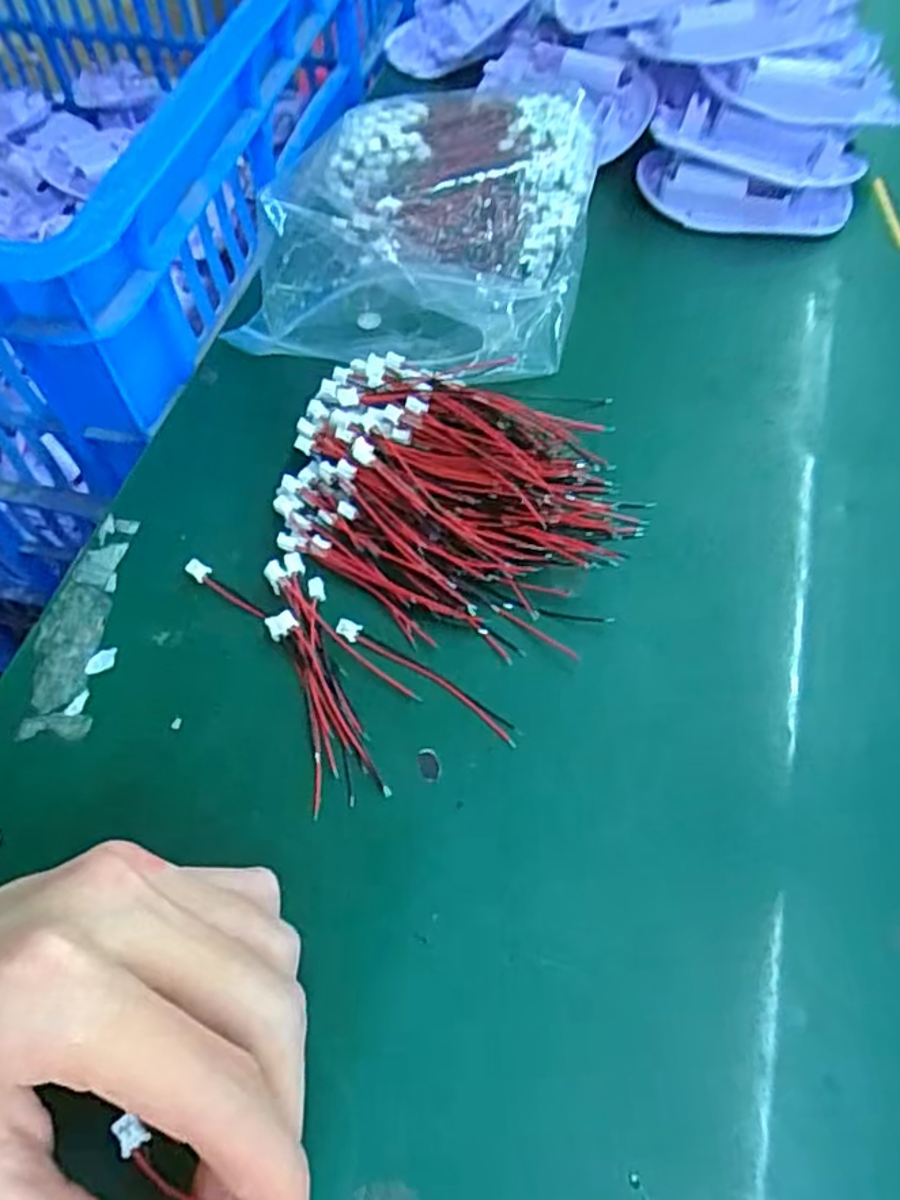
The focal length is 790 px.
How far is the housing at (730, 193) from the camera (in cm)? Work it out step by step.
Endpoints: (635, 180), (846, 222)
Physical span: about 10.0 cm
Span in pixels = sqrt((846 - 635)^2 + (222 - 180)^2) = 215 px
Distance = focal length * physical span / span in pixels = 790 * 10.0 / 215 = 36.7 cm
